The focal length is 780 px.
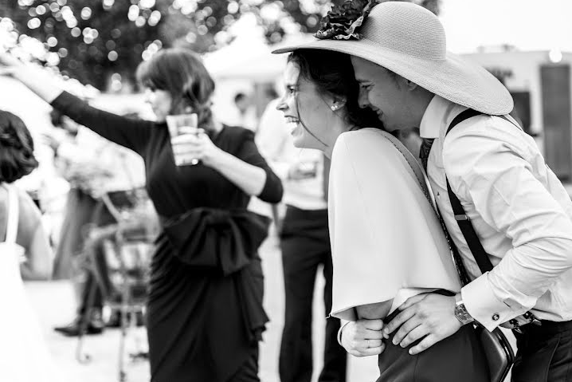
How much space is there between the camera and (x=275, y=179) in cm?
344

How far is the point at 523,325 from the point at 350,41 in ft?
2.66

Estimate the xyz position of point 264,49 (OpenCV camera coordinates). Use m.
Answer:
(-0.30, -1.94, 10.70)

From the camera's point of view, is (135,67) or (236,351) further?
(135,67)

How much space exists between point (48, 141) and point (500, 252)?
21.4 ft

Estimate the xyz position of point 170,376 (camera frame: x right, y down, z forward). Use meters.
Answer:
(-0.49, 0.79, 3.40)

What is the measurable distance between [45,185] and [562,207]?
8.30 m

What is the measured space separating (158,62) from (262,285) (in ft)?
3.64

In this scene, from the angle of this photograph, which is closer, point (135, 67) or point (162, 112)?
point (162, 112)

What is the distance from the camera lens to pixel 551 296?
180 centimetres

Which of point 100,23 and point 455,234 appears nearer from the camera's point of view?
point 455,234

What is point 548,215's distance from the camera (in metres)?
1.62

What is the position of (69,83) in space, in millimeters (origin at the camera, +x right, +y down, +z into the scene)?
(-2474, -1232, 9020)

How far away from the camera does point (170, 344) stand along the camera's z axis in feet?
11.2

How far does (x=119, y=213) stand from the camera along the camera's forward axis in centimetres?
729

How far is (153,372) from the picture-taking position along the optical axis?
3.43 m

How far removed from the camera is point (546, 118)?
1648 cm

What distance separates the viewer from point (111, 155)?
23.6 ft

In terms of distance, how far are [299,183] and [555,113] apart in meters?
13.2

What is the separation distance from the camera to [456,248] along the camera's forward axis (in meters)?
1.89

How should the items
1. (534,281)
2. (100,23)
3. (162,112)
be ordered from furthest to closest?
(100,23)
(162,112)
(534,281)

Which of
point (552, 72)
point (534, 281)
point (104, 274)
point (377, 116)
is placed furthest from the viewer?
point (552, 72)

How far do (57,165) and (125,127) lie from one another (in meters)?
4.22
